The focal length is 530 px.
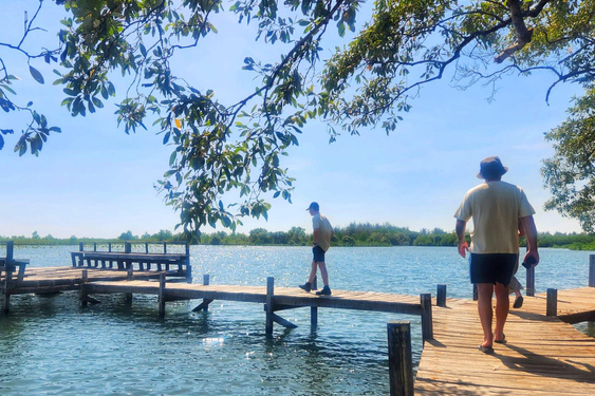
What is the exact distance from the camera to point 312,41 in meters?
7.21

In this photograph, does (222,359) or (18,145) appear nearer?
(18,145)

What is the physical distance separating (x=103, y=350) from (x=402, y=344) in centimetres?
1038

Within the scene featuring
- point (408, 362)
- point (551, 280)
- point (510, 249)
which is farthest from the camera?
point (551, 280)

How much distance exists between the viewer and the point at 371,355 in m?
13.1

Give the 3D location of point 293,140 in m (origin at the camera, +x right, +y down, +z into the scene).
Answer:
(-0.06, -0.69, 6.41)

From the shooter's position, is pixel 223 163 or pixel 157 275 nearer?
pixel 223 163

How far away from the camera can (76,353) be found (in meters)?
12.2

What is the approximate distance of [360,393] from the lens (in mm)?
9738

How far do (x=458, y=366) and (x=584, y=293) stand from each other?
40.0 ft

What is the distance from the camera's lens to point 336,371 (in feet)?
37.4

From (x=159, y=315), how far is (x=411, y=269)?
34239 mm

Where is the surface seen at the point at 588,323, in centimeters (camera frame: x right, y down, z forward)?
(986, 427, 1903)

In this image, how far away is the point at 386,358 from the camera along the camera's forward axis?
12691 mm

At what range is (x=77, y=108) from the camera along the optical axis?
5657mm

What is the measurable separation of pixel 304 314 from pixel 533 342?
41.2 ft

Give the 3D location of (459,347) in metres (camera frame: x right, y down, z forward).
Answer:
(2.12, 1.98, 7.27)

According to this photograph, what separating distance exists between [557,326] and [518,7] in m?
4.99

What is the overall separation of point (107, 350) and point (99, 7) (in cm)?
1036

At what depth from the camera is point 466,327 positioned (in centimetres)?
882

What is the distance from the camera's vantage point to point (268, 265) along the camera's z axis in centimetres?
5797

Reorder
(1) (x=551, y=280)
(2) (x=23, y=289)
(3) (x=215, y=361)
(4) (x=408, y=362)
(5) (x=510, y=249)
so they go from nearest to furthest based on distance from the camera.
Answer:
(4) (x=408, y=362)
(5) (x=510, y=249)
(3) (x=215, y=361)
(2) (x=23, y=289)
(1) (x=551, y=280)

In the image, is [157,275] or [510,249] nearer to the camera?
[510,249]
